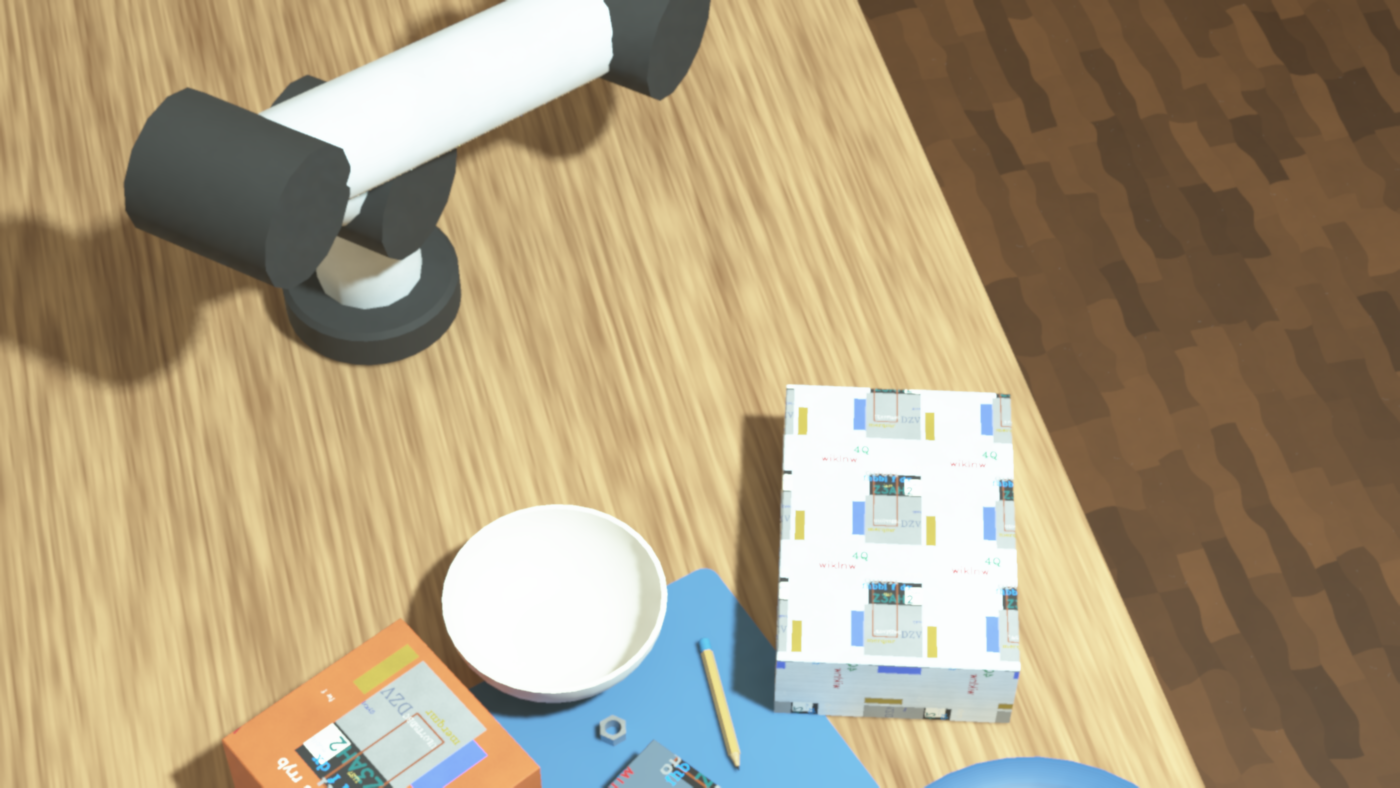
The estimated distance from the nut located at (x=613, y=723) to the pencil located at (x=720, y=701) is 7 cm.
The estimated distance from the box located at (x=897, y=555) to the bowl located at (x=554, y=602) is 23 cm.
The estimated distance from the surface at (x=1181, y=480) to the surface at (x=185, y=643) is 130 cm.
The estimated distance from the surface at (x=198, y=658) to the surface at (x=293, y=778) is 17 cm.
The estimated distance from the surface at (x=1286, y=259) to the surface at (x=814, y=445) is 132 cm.
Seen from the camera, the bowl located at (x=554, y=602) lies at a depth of 166 cm.
